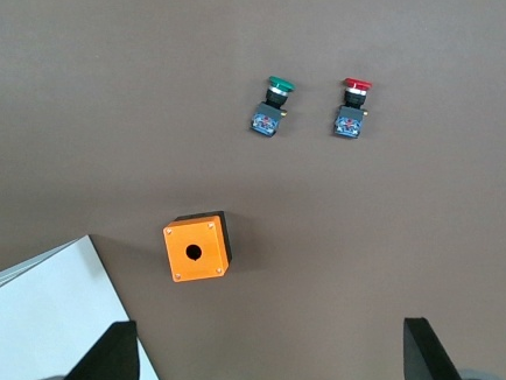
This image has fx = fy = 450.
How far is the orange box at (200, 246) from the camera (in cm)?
61.0
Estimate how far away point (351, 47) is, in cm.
63.0
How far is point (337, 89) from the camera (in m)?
0.639
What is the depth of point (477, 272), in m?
0.669
